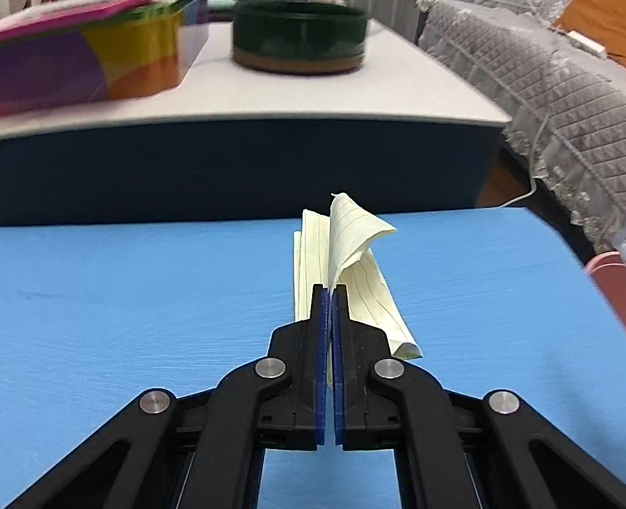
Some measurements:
Depth-wise, of point (107,175) and point (364,237), the nearer is point (364,237).
Measured from the camera, the closer of point (552,263) and point (224,405) is point (224,405).
Seen from the camera, of point (380,34) and point (306,104) the further one is point (380,34).
Taking depth into account, point (527,277) and point (306,104) are 23.5 cm apart.
The z-distance from the camera to point (527,277) is 28.2 cm.
